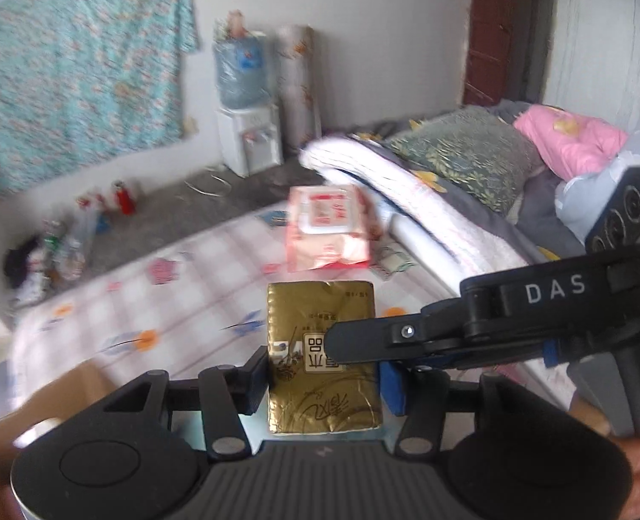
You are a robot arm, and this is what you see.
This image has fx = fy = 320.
### Locate the folded white quilt with one point.
(405, 189)

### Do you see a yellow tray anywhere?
no

### Point to a dark leafy pillow, then give the depth in meters.
(469, 160), 0.519 m

### What depth does the camera see the pink pillow at, in meters? Just the number.
0.516

### What's the distance from my viewpoint to the surface at (349, 94), in meters? Just the number.
1.917

### Could you estimate how far the surface at (115, 488) is from the camera, in meters? Just the number.
0.039

### So how far away from us is the checked sheet @ (184, 296) in this picture, in meters? Just the number.
0.448

